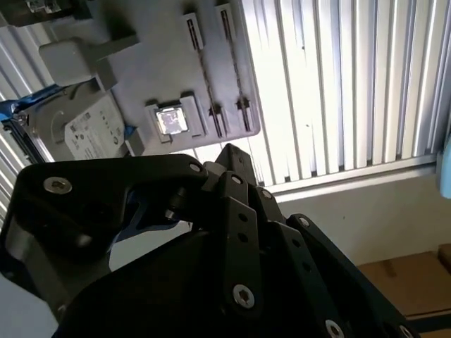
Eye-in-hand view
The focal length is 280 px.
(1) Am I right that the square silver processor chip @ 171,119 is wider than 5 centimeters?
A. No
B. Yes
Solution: A
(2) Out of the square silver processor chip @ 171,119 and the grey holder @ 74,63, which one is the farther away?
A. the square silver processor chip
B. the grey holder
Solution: A
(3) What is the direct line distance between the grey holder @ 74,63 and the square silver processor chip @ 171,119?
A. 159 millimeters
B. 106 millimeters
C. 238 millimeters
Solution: A
